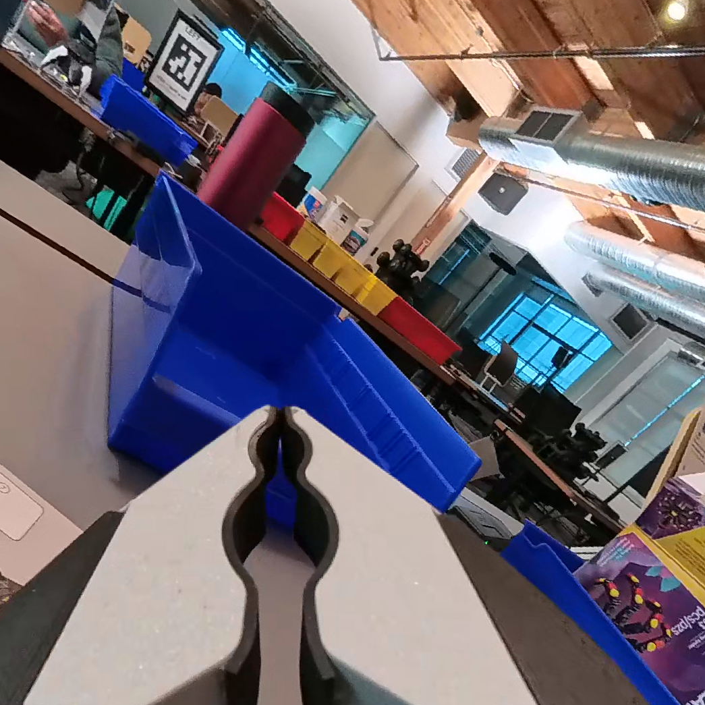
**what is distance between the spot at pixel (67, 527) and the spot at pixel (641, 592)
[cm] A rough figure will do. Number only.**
41

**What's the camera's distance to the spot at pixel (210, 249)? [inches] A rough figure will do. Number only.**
20

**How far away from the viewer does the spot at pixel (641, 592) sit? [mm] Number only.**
405

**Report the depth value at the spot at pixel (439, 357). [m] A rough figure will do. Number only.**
2.28

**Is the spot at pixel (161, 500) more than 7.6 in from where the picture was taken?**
Nope.

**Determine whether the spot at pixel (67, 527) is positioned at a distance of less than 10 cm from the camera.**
Nope.

